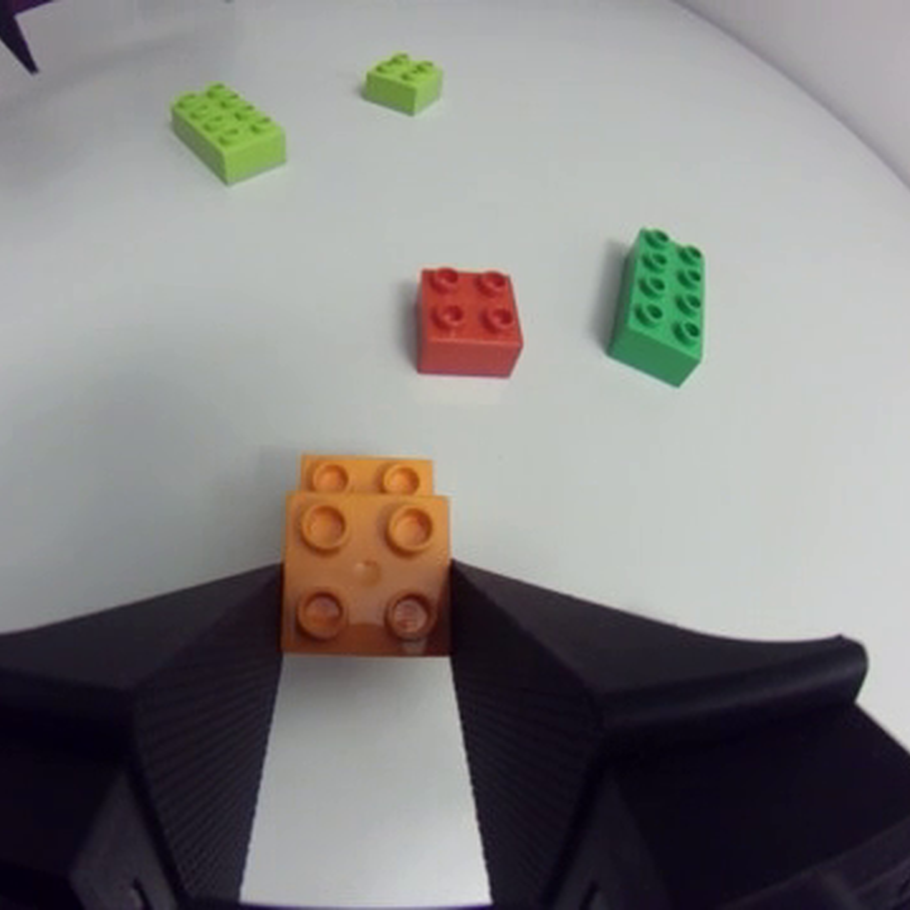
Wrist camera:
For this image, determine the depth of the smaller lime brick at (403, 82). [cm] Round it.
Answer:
It's roughly 26cm from the lens.
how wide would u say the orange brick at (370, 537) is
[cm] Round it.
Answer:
Something like 3cm.
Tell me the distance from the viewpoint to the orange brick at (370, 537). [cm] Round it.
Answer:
Somewhere near 11cm.
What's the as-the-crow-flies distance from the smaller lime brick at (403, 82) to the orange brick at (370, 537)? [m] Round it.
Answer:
Best guess: 0.25m.
